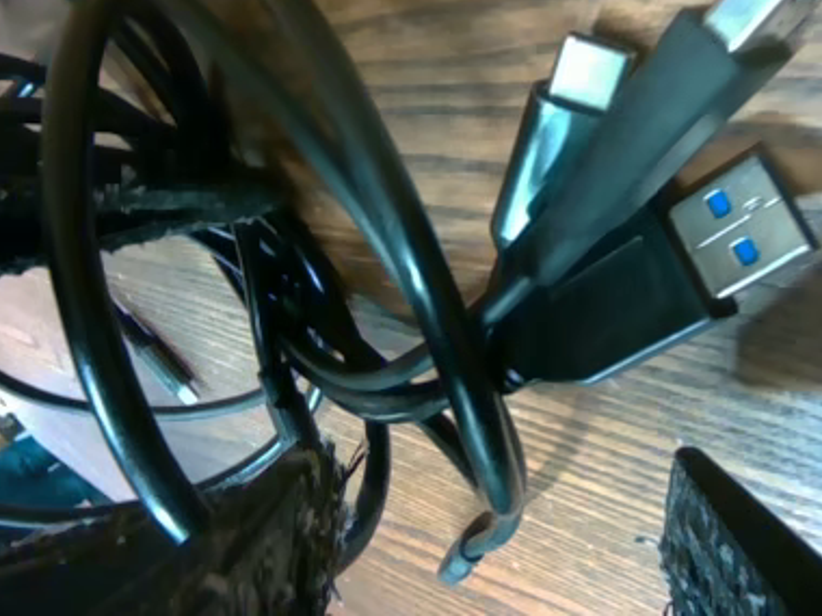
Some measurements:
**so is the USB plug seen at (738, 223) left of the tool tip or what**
No

